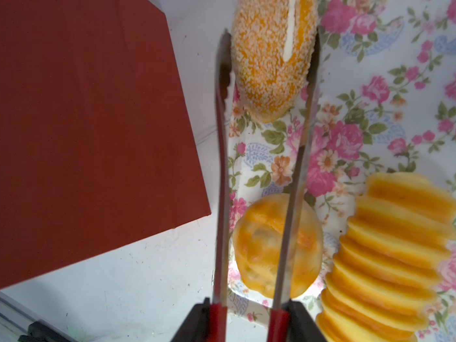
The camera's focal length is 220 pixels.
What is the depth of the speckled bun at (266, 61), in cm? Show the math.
Actual size ≈ 5.6 cm
Edge pixels: (232, 61), (310, 61)
Apparent size = 310 - 232 = 78 px
Depth = focal length · actual size / apparent size = 220 · 5.6 / 78 = 15.8 cm
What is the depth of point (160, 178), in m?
0.169
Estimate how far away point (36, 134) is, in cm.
10.1
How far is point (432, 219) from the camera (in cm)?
13.6
